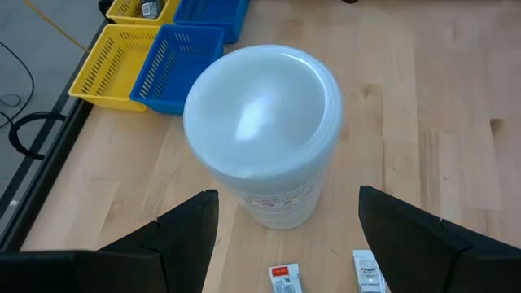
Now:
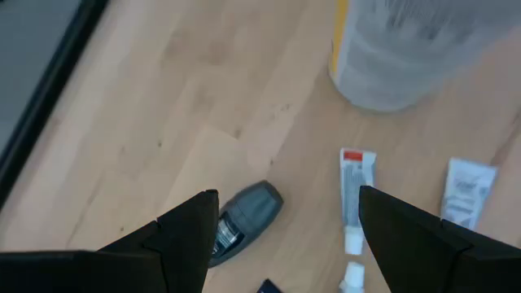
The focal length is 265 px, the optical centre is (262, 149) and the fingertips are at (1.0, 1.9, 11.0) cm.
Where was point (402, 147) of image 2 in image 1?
[315, 251]
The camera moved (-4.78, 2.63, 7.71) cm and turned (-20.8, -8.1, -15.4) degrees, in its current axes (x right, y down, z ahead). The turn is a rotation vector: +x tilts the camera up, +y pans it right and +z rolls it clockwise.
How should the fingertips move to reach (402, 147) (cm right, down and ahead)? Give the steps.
Same point in image 1: (315, 251)
Lens distortion: small
Corrected for the turn = (315, 251) rotated by (20.8, 8.1, 15.4) degrees = (334, 167)
Shift in x = 334 - 402 = -68 px
Pixels from centre = 334 - 262 = 72 px
Depth = (focal length · move right - pixels from centre · move ahead) / shift = (265 · (-4.78) - 72 · 7.71) / (-68) = (-1266.7 - 555.12) / (-68) = -1821.82 / (-68) = 26.8 cm
Right of the camera ≈ 14.3 cm
Down from the camera ≈ -0.1 cm
Offset = (right, down, depth) - fingertips = (14.3, -0.1, 26.8) - (1.0, 1.9, 11.0) = (13.3, -2.0, 15.8) cm
Between the fingers? no
